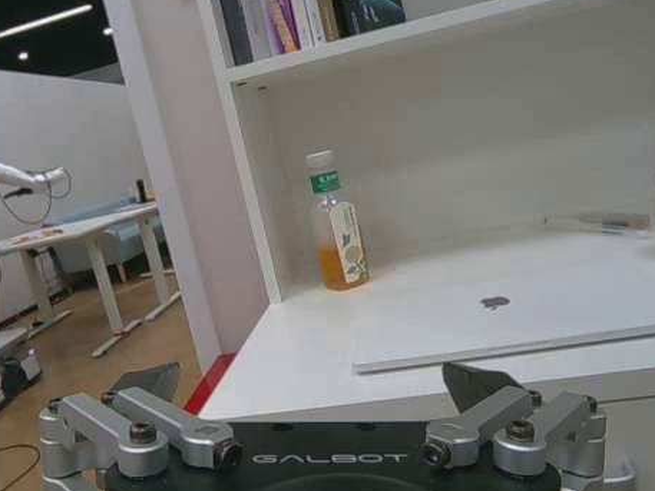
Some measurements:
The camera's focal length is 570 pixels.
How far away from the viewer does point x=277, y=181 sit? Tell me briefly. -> Along the camera's viewing axis, point x=277, y=181 is 94.4 cm out.
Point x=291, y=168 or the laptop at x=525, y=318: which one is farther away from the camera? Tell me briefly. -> Between point x=291, y=168 and the laptop at x=525, y=318, the one lying at greater depth is point x=291, y=168.
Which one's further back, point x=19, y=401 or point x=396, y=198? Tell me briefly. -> When point x=19, y=401 and point x=396, y=198 are compared by camera distance, the farther is point x=19, y=401.
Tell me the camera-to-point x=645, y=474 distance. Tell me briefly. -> In this image, the depth of point x=645, y=474 is roughly 46.8 cm.
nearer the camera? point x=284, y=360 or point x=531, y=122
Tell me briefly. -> Between point x=284, y=360 and point x=531, y=122, the lens is nearest to point x=284, y=360.
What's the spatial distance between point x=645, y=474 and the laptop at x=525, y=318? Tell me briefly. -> The distance from point x=645, y=474 to the laptop at x=525, y=318 is 15.9 cm.
